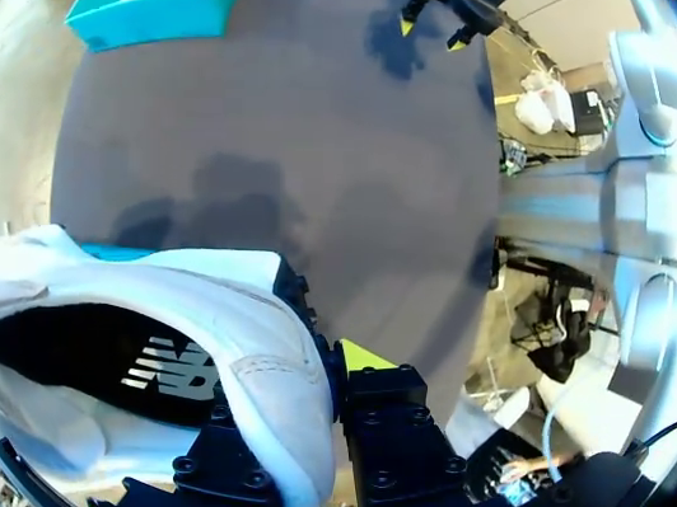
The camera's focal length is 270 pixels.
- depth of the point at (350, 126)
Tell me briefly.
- About 434 millimeters from the camera.
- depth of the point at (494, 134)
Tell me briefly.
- About 532 millimeters from the camera.
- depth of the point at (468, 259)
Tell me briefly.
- About 553 millimeters from the camera.
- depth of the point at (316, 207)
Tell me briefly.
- About 440 millimeters from the camera.
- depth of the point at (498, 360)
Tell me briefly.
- About 1815 millimeters from the camera.
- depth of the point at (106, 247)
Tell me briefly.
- About 340 millimeters from the camera.
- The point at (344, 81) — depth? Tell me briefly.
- 417 millimeters or so.
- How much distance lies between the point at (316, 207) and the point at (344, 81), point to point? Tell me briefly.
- Looks like 241 millimeters.
